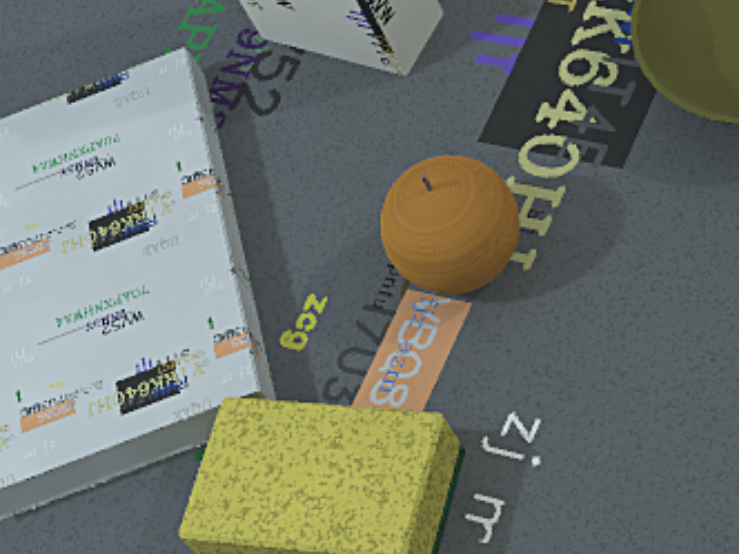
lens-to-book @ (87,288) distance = 109 centimeters
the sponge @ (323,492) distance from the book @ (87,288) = 18 centimeters
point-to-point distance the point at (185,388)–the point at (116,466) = 5 centimeters
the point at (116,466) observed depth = 105 centimeters
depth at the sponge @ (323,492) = 97 centimeters
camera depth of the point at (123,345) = 107 centimeters
